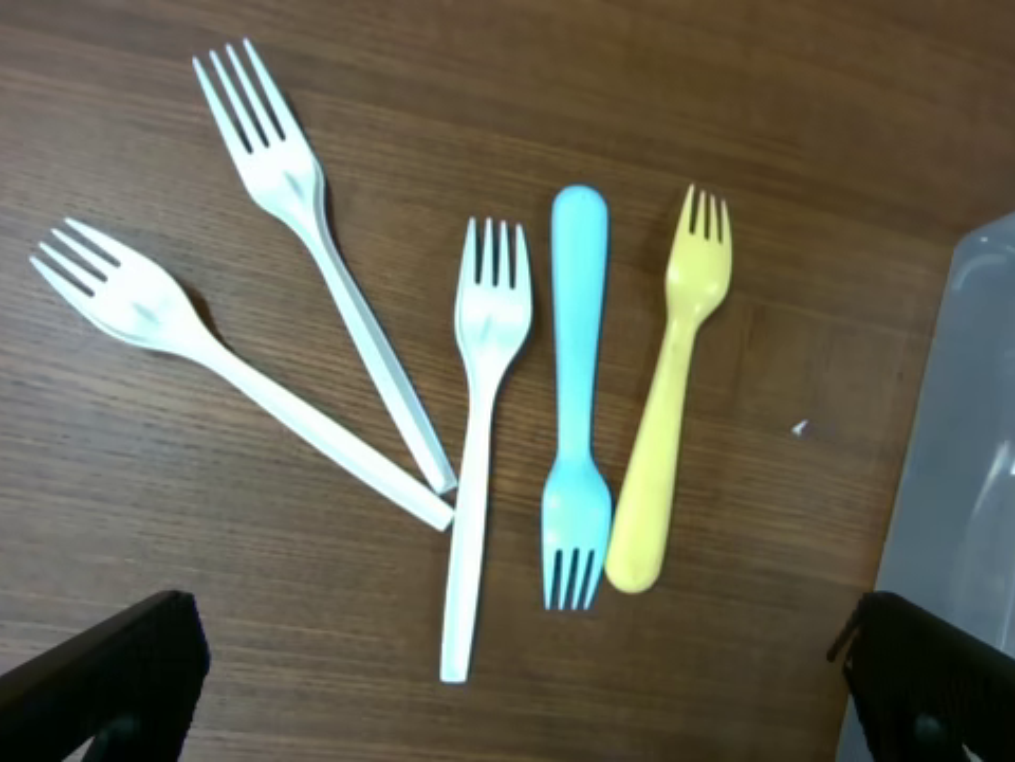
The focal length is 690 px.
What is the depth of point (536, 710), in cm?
24.4
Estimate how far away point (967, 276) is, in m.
0.30
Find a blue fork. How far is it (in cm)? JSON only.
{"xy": [576, 403], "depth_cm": 25.5}
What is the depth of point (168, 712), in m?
0.09
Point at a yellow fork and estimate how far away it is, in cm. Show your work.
Location: (675, 403)
Opposite edges: (632, 594), (714, 196)
Span in the image = sqrt((714 - 632)^2 + (594 - 196)^2) = 406 px
Actual span: about 16.0 cm
Distance = focal length * actual span / span in the image = 690 * 16.0 / 406 = 27.2 cm
